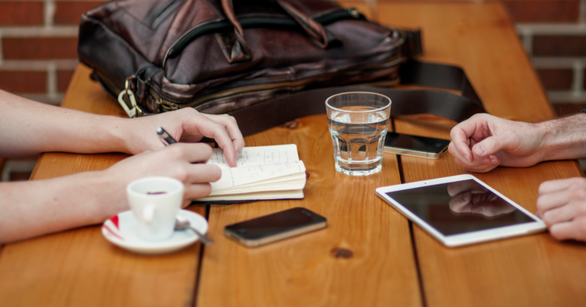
Q1. Depth reading at the drinking glass at column 358, row 131 in cm?
A1. Around 102.2 centimeters.

Q2. Could you estimate how far the black smartphone at column 275, row 227 is from the camera in cm?
A2. The depth is 89.0 centimeters.

Q3. How far off is the open notebook at column 259, row 174 from the black smartphone at column 275, row 227 in cm?
A3. approx 10.1 centimeters

Q4. What's the 3D distance the white saucer at column 139, row 245 to the drinking glass at column 358, row 131 in cm?
A4. Roughly 33.6 centimeters in a straight line.

Q5. How far is the open notebook from where the picture was taken in cm?
A5. About 97.1 centimeters.

Q6. Please report the distance between the lens and the white tablet. In cm, please.
A6. About 92.4 centimeters from the camera.

Q7. Range to the spot at pixel column 115, row 195 in cm?
A7. It's about 89.4 centimeters away.

